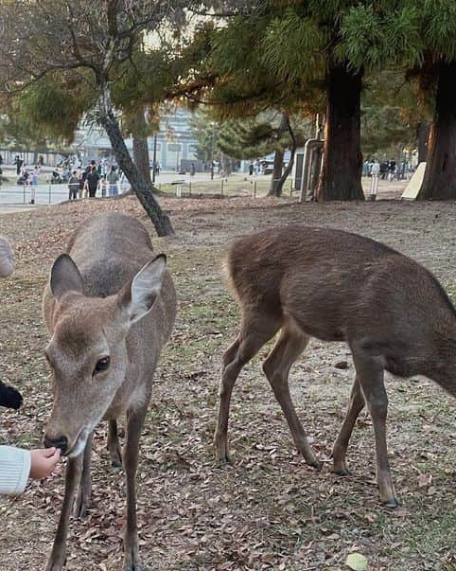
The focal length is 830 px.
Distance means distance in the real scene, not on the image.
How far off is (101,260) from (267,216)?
44.4 ft

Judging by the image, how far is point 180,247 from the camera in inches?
565

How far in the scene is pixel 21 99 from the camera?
18.0 m

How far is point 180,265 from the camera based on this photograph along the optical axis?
12394 millimetres

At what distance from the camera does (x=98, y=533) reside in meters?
4.46

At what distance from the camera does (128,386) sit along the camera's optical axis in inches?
154

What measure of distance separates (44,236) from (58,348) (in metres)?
14.5

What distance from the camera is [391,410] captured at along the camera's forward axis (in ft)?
20.0

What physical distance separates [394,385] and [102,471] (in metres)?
2.51

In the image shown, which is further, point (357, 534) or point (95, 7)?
point (95, 7)

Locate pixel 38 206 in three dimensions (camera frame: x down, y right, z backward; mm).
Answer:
(-2658, -6425, -27461)

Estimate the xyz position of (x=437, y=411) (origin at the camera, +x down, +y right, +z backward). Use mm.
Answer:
(899, 1488, -6045)

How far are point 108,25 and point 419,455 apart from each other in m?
10.8

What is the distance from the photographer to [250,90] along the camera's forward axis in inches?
729

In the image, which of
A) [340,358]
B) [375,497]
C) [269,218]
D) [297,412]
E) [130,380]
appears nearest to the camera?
[130,380]

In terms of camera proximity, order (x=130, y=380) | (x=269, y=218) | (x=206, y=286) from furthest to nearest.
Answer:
(x=269, y=218)
(x=206, y=286)
(x=130, y=380)

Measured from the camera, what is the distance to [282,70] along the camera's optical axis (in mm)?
16048

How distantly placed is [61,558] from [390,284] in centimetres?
238

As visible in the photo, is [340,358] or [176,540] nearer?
[176,540]

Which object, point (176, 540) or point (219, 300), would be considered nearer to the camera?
point (176, 540)

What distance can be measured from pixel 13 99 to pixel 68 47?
429cm

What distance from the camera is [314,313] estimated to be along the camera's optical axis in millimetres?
4998

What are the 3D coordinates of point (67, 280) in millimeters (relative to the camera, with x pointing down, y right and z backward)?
(-23, -759, -3847)
